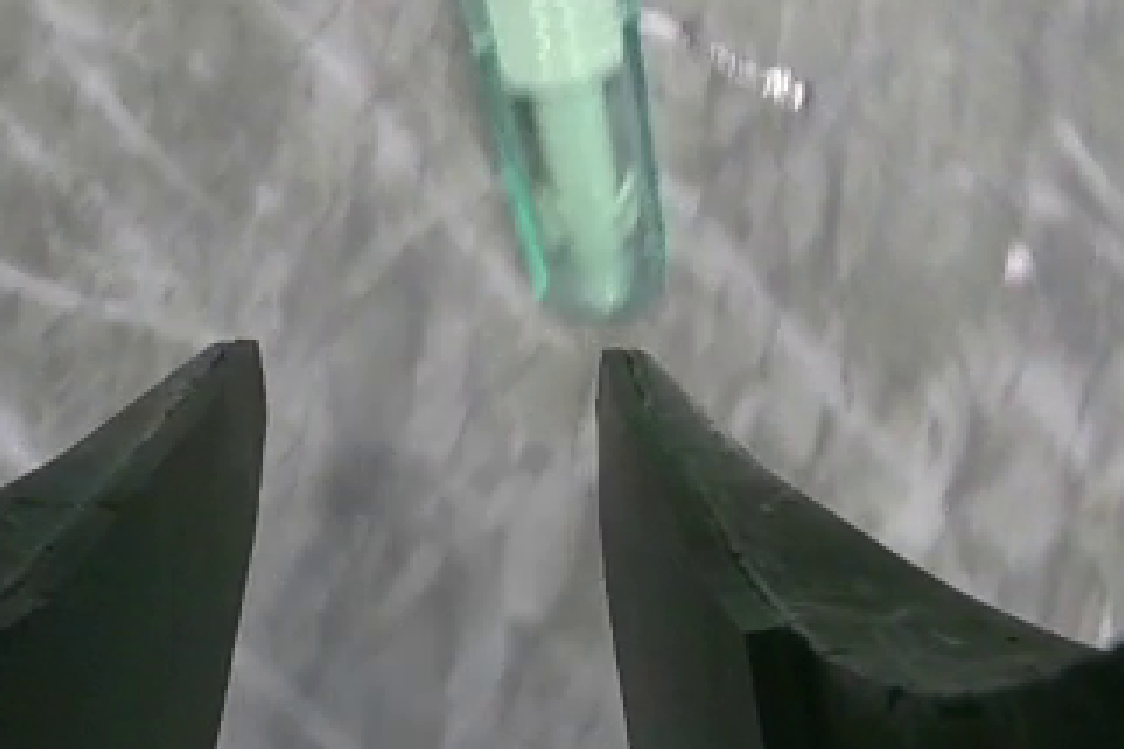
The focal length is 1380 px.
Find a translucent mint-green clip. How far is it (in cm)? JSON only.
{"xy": [551, 22], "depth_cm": 20.1}
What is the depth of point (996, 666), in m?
0.066
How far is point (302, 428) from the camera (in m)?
0.226
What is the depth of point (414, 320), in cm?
22.3
